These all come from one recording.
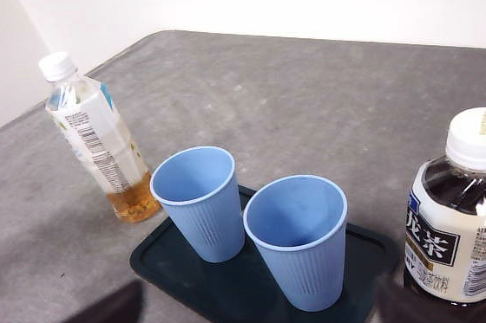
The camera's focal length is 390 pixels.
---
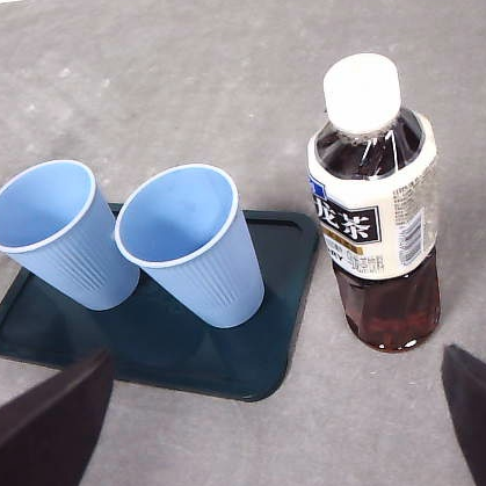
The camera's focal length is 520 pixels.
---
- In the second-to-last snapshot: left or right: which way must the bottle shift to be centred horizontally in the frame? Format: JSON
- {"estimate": "right"}
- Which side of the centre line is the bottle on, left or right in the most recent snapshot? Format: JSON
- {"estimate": "right"}
